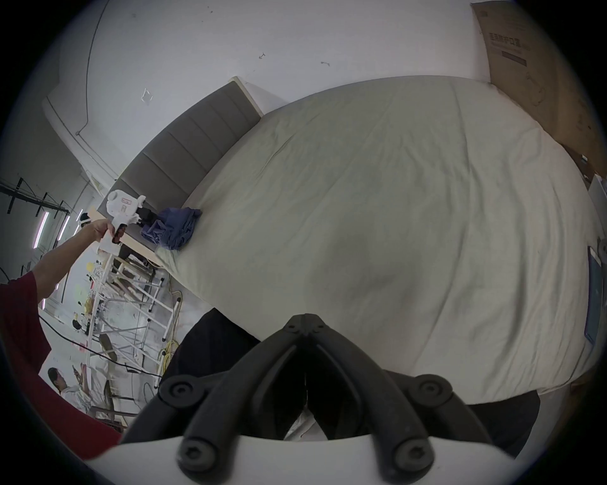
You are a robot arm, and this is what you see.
### How far from the camera would you say the point at (x=354, y=259) is? (Unit: inches)
8.7

### Can you see whether the point at (x=181, y=288) or the point at (x=366, y=96) is farther from the camera?
point at (x=181, y=288)

### What depth would a depth sensor at the camera report for the point at (x=244, y=317)? (Unit: inches)
9.8

### How far is the point at (x=423, y=299) from me, looking through this camera? (Unit: inches)
6.2

### the depth at the point at (x=268, y=296)? (Unit: inches)
9.8

